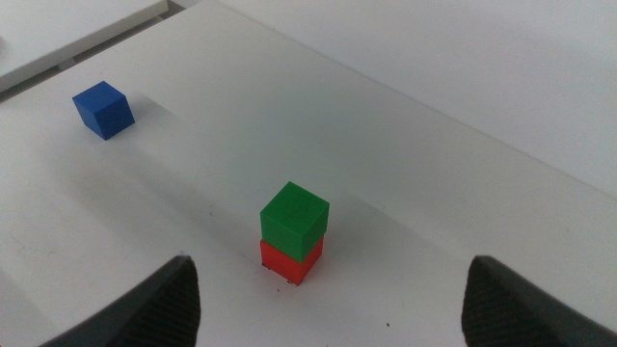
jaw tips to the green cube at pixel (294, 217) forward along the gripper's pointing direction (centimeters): 27
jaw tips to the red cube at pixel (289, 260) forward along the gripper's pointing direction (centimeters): 29
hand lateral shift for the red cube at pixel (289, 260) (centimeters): left 3
